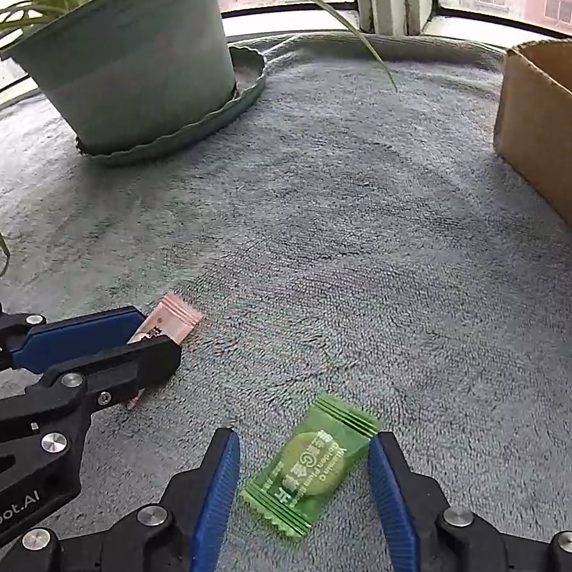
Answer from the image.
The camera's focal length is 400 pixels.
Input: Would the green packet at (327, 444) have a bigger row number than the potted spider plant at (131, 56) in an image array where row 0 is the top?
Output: Yes
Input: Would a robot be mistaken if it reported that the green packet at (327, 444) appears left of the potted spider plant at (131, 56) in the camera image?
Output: Yes
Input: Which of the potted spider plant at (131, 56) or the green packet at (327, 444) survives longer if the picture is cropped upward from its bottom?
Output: The potted spider plant
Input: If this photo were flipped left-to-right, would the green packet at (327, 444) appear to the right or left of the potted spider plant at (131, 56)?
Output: Left
